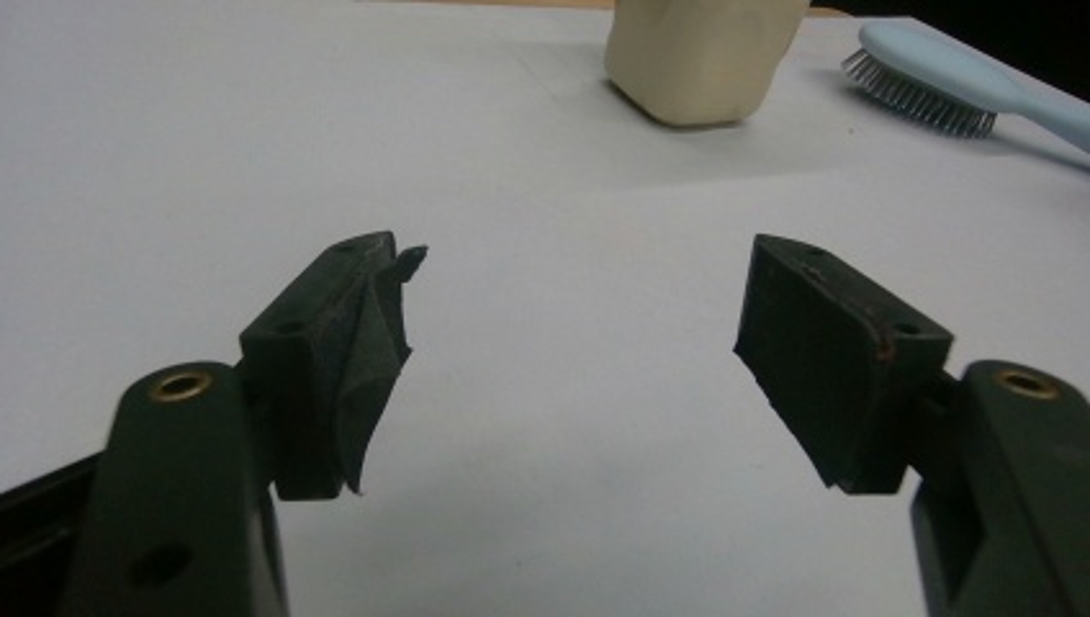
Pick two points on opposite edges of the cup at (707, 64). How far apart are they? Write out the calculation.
Actual size ≈ 9.8 cm
Edges: (605, 64), (780, 64)
Size in pixels = 780 - 605 = 175 px
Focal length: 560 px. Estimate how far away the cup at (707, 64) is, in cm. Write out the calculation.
Distance from the camera = focal length × actual size / size in pixels = 560 × 9.8 / 175 = 31.4 cm
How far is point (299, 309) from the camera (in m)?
0.079
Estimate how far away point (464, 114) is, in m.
0.289
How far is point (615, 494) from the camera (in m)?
0.151
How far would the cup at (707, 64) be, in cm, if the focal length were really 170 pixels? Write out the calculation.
Distance from the camera = focal length × actual size / size in pixels = 170 × 9.8 / 175 = 9.5 cm
